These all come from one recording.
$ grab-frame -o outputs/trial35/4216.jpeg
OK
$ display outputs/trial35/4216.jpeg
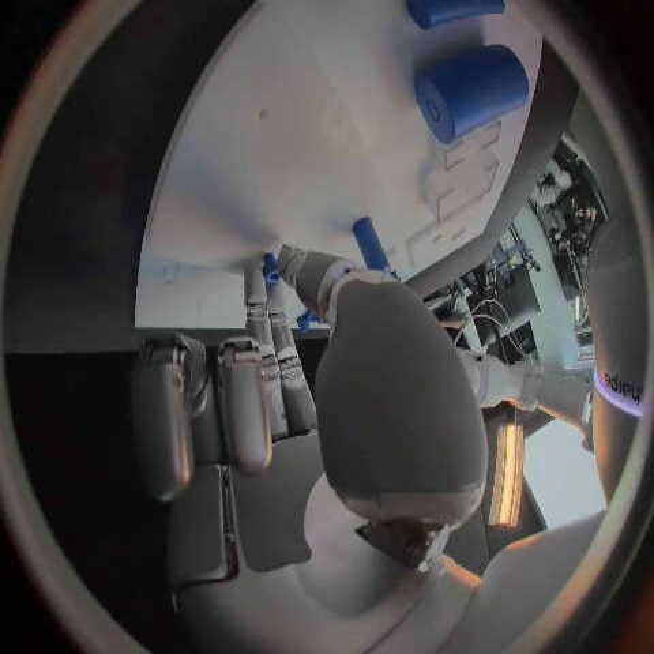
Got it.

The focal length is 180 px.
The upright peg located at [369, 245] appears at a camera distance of 12 centimeters.
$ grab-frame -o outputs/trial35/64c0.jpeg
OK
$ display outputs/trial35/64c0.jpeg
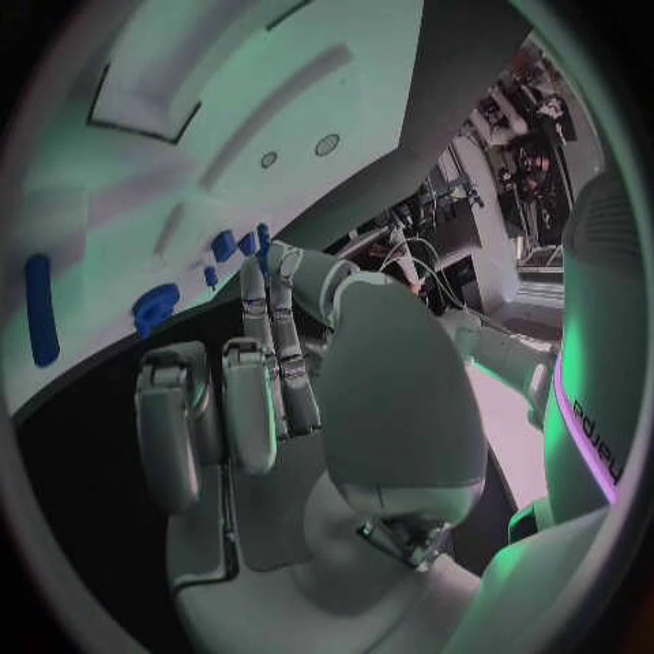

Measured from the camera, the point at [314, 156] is 13 centimeters away.
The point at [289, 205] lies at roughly 20 centimeters from the camera.
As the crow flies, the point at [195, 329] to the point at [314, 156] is 42 centimeters.
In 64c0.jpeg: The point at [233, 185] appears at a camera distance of 11 centimeters.
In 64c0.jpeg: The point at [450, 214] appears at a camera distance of 115 centimeters.
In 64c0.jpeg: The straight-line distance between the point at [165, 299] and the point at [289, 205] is 17 centimeters.
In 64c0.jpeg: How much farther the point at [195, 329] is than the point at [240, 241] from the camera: 21 centimeters.
